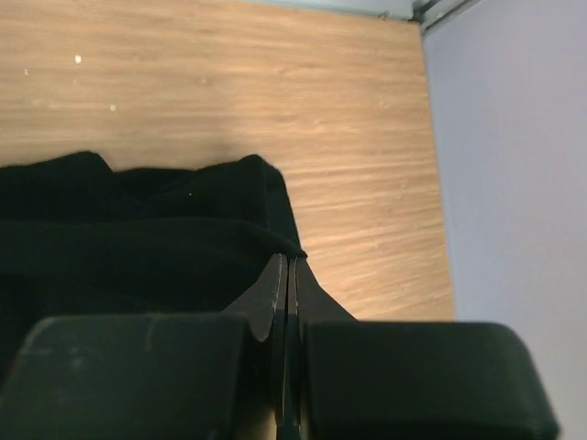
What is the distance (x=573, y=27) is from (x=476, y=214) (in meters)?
0.18

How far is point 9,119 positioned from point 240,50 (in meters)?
0.17

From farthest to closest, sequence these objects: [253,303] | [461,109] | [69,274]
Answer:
[461,109] > [69,274] > [253,303]

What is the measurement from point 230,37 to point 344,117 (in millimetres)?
117

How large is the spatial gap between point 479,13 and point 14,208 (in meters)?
0.42

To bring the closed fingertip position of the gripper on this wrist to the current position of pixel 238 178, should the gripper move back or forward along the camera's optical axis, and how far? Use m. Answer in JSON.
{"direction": "forward", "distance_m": 0.122}

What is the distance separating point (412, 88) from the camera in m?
0.36

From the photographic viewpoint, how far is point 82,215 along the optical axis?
232mm

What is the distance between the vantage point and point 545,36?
0.986 feet

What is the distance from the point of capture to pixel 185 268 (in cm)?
23.1

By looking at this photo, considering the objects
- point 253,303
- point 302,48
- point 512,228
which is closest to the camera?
point 253,303

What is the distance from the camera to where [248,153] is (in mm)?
287

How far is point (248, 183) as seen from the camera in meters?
0.27

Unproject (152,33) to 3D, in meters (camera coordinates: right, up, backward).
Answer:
(-0.104, 0.136, -0.260)

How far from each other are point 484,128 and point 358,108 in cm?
13.6

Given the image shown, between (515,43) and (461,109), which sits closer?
(515,43)

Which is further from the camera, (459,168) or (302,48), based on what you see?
(459,168)

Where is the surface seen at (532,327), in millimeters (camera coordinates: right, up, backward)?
(227, -103, -339)

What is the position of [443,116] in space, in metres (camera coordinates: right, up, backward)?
(0.167, 0.116, -0.402)

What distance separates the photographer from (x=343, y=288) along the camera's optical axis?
1.046 ft

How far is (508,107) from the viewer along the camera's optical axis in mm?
335

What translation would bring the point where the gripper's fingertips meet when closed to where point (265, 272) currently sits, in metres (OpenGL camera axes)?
(-0.007, 0.000, 0.030)

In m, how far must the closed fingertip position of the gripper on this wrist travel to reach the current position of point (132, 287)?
0.13

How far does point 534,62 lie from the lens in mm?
310

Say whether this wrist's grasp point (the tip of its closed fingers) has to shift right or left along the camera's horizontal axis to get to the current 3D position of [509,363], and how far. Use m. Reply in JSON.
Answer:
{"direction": "right", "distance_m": 0.022}

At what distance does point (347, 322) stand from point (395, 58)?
37.3cm

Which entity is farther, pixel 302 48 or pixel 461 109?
pixel 461 109
